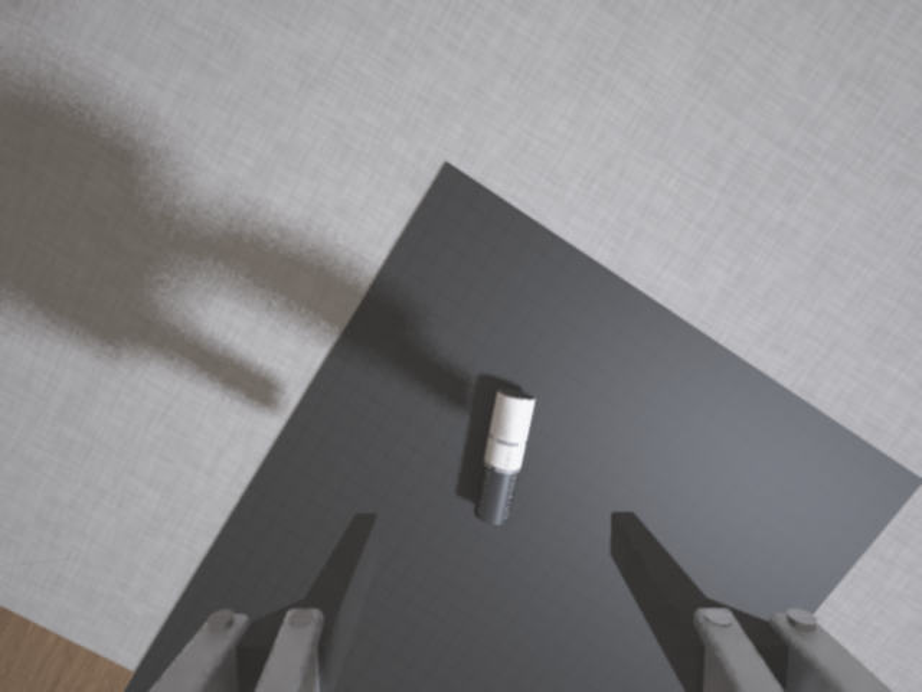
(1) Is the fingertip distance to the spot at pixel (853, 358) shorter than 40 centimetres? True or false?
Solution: True.
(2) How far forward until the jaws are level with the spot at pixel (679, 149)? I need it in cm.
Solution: 5.4
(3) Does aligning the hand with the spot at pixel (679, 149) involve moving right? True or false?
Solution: True.
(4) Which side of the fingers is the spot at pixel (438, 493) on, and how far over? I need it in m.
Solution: left by 0.019
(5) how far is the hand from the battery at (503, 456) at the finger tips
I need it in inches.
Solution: 1.7
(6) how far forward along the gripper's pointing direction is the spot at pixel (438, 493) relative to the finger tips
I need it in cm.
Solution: 5.8
